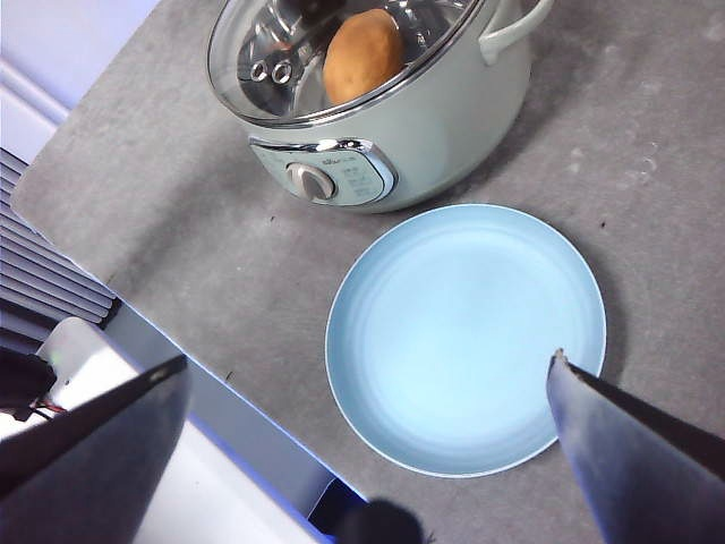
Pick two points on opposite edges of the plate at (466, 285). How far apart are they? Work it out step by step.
Real size ≈ 20.0 cm
Edge pixels: (384, 457), (541, 221)
Size in pixels = √((541 − 384)² + (457 − 221)²) = 283 px
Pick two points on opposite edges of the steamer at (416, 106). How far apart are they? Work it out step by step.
Real size ≈ 22.6 cm
Edge pixels: (225, 106), (520, 106)
Size in pixels = 520 − 225 = 295 px
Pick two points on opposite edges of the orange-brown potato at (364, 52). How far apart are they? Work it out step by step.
Real size ≈ 6.8 cm
Edge pixels: (323, 68), (401, 39)
Size in pixels = √((401 − 323)² + (68 − 39)²) = 83 px
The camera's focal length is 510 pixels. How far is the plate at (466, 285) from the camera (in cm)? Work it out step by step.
Depth = focal length × real size ÷ size in pixels = 510 × 20.0 ÷ 283 = 36.0 cm
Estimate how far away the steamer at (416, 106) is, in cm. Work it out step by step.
Depth = focal length × real size ÷ size in pixels = 510 × 22.6 ÷ 295 = 39.1 cm
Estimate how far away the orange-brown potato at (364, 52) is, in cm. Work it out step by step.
Depth = focal length × real size ÷ size in pixels = 510 × 6.8 ÷ 83 = 41.8 cm
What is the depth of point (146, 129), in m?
0.670
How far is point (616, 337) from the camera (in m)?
0.338
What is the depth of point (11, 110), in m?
1.243
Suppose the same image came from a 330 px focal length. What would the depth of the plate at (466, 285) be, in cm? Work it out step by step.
Depth = focal length × real size ÷ size in pixels = 330 × 20.0 ÷ 283 = 23.3 cm
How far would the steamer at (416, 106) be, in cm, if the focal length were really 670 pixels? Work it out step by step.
Depth = focal length × real size ÷ size in pixels = 670 × 22.6 ÷ 295 = 51.3 cm
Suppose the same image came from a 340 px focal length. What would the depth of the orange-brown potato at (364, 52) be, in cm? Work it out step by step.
Depth = focal length × real size ÷ size in pixels = 340 × 6.8 ÷ 83 = 27.9 cm
